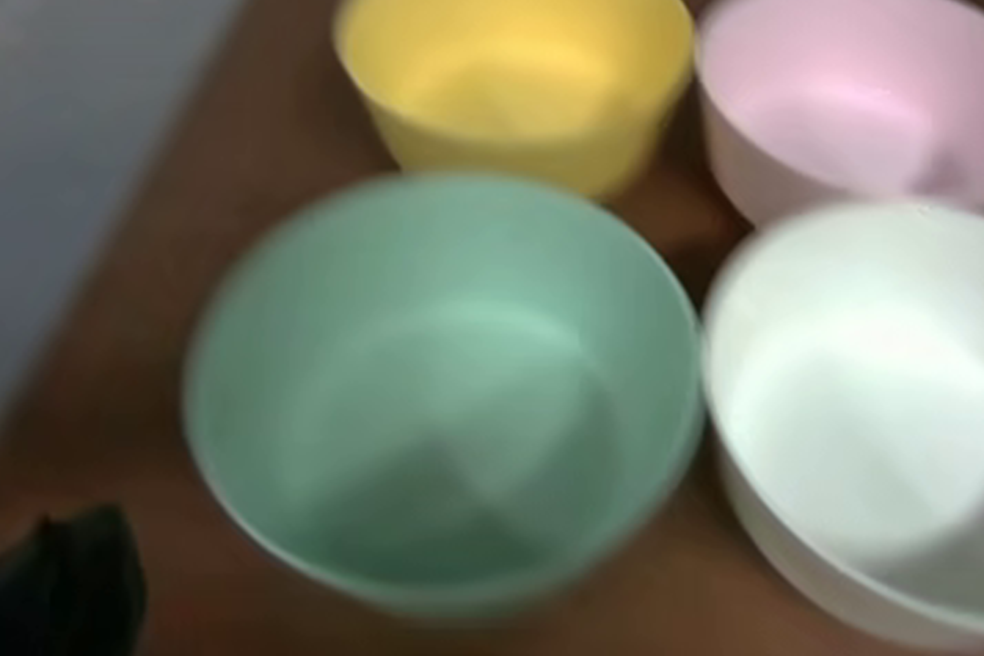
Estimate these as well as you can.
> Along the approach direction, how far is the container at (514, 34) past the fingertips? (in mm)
289 millimeters.
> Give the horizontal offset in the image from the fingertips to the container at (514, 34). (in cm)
Left by 2.5 centimeters.
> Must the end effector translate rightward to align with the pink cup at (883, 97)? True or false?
True.
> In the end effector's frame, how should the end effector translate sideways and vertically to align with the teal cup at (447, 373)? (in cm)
Left by 3.7 centimeters and down by 7.8 centimeters.
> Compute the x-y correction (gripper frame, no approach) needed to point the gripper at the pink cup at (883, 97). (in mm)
Right by 122 millimeters and down by 31 millimeters.
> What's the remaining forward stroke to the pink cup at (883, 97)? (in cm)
27.2 centimeters.
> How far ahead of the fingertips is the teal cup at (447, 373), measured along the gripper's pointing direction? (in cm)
14.8 centimeters.
